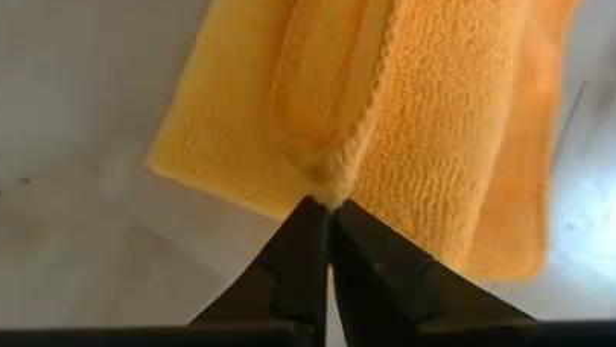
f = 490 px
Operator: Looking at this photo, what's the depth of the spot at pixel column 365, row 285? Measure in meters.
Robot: approximately 0.081 m
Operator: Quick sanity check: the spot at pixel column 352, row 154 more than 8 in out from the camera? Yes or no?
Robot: no
